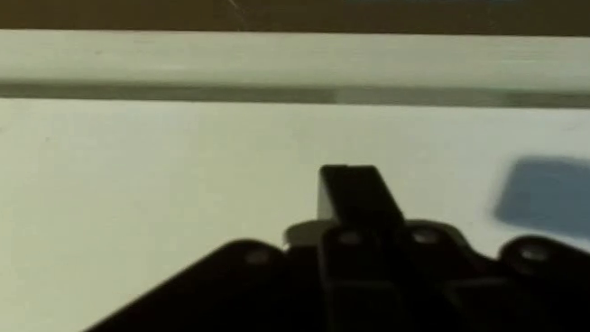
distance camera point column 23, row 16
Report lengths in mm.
434 millimeters
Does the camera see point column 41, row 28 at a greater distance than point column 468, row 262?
yep
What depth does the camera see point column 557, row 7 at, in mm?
464 millimeters
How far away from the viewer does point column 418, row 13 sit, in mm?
456 millimeters
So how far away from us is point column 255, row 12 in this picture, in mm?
446 millimeters
